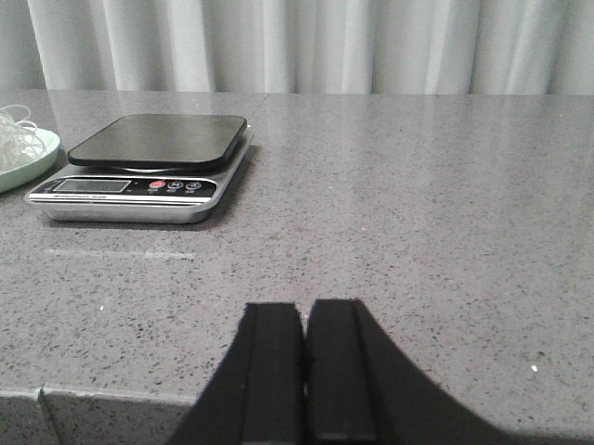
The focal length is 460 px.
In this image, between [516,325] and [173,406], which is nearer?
[173,406]

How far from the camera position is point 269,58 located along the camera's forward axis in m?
0.753

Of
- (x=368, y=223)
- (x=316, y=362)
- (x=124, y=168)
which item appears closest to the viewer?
(x=316, y=362)

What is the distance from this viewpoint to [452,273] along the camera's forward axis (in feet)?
0.931

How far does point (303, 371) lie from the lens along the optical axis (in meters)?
0.085

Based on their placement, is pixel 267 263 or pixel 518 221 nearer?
pixel 267 263

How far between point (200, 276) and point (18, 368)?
104 mm

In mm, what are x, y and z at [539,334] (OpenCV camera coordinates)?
(125, 62, 235)

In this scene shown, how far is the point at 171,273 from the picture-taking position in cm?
28.9

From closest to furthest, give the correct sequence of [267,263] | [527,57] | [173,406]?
[173,406], [267,263], [527,57]

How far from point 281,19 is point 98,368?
0.636 metres

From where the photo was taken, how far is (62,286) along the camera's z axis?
0.916ft

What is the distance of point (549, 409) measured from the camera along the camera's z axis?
0.193 meters

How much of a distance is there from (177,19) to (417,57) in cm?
39.1

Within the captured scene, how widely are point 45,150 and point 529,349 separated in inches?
17.95

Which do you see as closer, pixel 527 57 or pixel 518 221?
pixel 518 221

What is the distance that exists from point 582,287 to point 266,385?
0.845ft

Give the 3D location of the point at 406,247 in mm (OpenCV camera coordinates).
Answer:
(77, 24, 313)

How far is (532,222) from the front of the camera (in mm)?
342

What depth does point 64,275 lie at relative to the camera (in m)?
0.289

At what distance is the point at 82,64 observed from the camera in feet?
2.660

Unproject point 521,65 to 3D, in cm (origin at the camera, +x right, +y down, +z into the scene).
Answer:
(35.1, -22.6, 71.2)

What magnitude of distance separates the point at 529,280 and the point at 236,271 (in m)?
0.178
